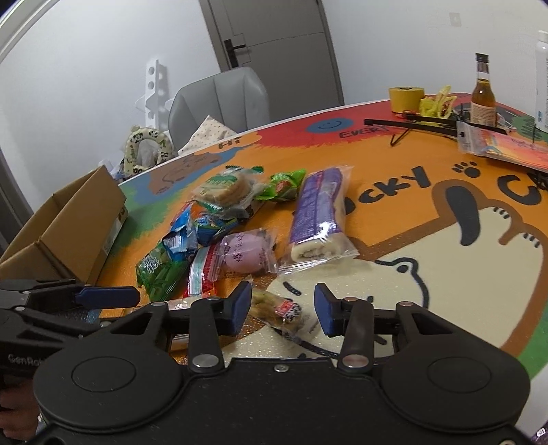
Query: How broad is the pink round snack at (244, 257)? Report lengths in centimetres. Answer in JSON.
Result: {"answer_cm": 3.1}
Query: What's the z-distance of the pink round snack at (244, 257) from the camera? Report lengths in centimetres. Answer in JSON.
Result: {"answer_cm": 20.7}
